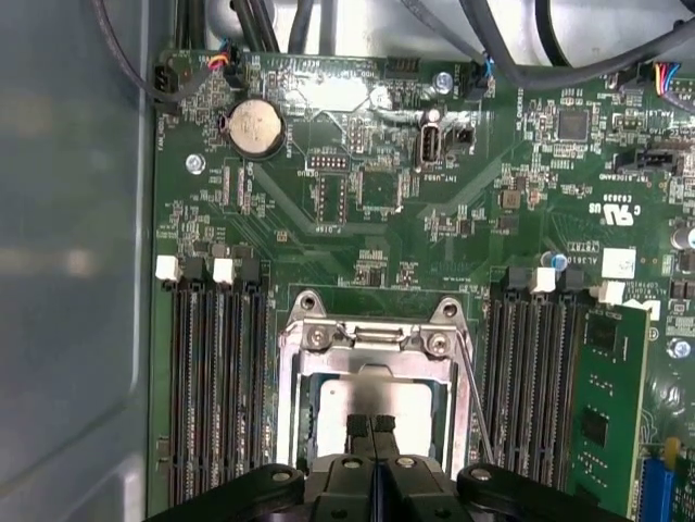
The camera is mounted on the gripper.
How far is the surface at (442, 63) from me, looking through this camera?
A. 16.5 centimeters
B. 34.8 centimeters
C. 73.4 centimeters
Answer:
A
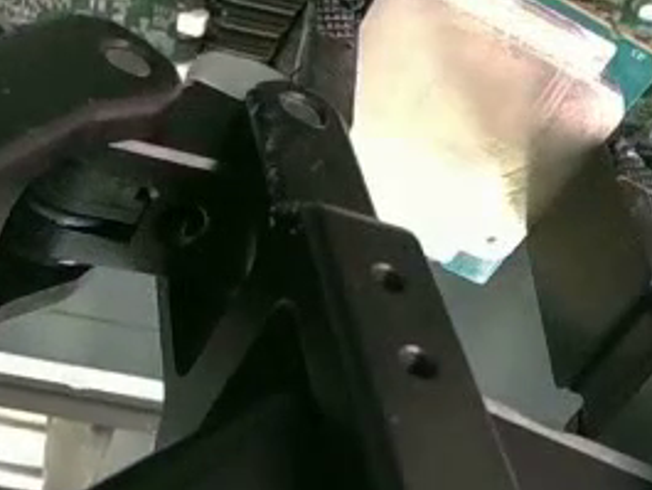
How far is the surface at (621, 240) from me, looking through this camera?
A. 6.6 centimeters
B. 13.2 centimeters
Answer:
B
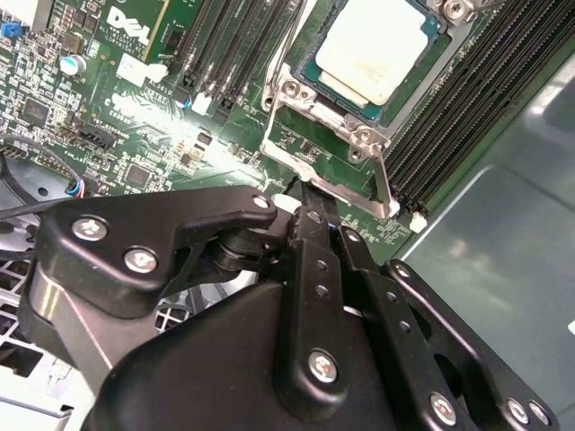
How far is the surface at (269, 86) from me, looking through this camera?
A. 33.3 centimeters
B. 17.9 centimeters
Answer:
B
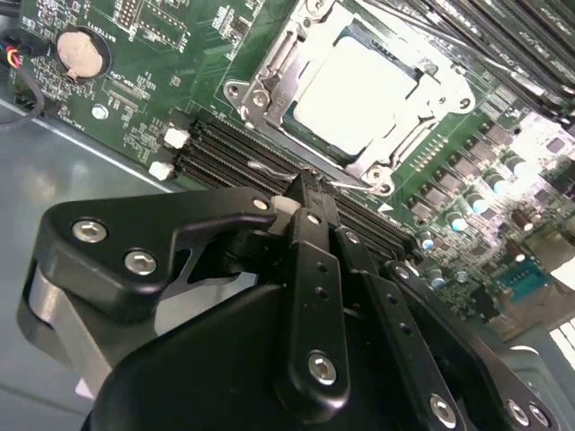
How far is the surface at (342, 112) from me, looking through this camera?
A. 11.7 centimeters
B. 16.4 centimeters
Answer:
B
